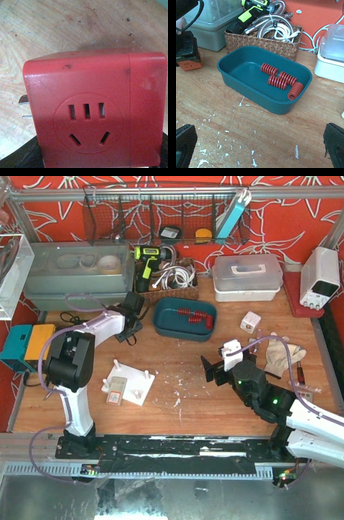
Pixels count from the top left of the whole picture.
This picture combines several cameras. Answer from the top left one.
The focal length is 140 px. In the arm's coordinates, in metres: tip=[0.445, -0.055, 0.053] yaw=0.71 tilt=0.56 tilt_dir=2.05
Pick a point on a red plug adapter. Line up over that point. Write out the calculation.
Red plug adapter: pixel (92, 110)
Going straight down, the gripper lands at: (102, 132)
Offset right in the image ~ -0.010 m
Offset up in the image ~ 0.018 m
Image right, in the arm's axes = (cos(yaw), sin(yaw)) = (cos(0.71), sin(0.71)) = (0.758, 0.652)
Image up, in the arm's axes = (-sin(yaw), cos(yaw)) = (-0.652, 0.758)
Move = offset right * image right + offset up * image up = -0.010 * (0.758, 0.652) + 0.018 * (-0.652, 0.758) = (-0.019, 0.007) m
New position = tip + move = (0.445, -0.055) + (-0.019, 0.007) = (0.426, -0.048) m
Distance to move = sqrt((-0.019)**2 + 0.007**2) = 0.02025 m
Lined up already (within 0.02 m)? 0.02025 >= 0.02, so no
